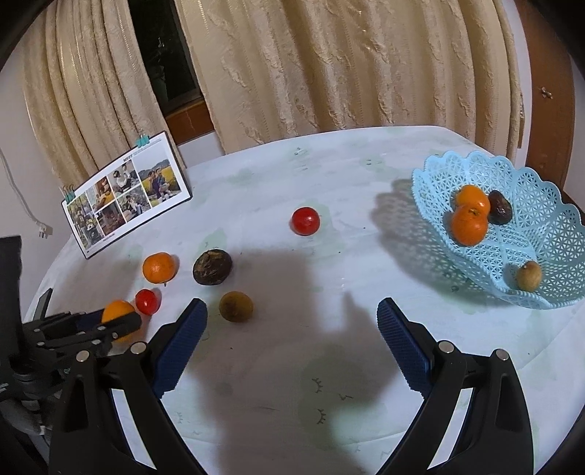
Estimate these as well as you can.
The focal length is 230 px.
The true width of the red tomato at x=305, y=221 is 2.9 centimetres.
The orange at x=468, y=221 and the dark fruit at x=212, y=268 are 23.6 centimetres apart.
From the viewpoint of this photo, the red tomato at x=305, y=221 is 22.1 centimetres away.
The scene depth at the orange at x=468, y=221 is 14.8 centimetres.
